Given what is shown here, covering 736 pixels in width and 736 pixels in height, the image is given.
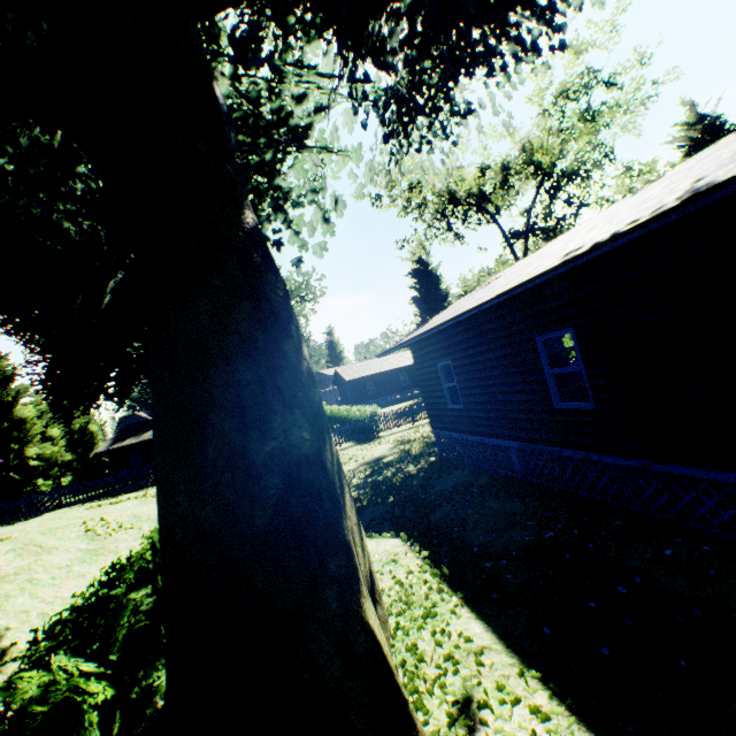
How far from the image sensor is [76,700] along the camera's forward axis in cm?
288

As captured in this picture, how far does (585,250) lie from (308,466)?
4433mm

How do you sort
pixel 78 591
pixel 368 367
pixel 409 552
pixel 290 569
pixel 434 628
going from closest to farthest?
1. pixel 290 569
2. pixel 434 628
3. pixel 409 552
4. pixel 78 591
5. pixel 368 367

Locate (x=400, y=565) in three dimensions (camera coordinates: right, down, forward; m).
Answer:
(0.53, 3.22, 6.00)

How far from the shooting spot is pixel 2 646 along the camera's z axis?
657 centimetres

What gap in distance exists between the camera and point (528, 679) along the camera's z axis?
134 inches

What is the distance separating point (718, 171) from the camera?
4027mm

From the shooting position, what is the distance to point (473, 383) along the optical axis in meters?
10.8

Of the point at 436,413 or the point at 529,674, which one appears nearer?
the point at 529,674

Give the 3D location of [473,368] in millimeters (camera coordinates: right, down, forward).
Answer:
(3040, 17, 10633)

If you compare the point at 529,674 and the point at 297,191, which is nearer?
the point at 529,674

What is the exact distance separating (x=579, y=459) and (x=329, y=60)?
1190cm

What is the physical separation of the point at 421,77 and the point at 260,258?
407 inches

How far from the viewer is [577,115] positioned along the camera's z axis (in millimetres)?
21281

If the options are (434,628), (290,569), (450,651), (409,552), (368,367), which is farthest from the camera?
(368,367)

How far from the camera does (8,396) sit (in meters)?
37.3

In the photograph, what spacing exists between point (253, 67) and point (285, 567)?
10796mm

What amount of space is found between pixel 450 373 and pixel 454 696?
12.1 m

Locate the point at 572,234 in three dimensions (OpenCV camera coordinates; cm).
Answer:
(566, -371, 1020)

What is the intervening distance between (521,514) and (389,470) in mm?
6958

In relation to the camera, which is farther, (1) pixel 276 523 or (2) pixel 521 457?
(2) pixel 521 457

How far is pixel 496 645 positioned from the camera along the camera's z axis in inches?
153

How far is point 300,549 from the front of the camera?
2980mm
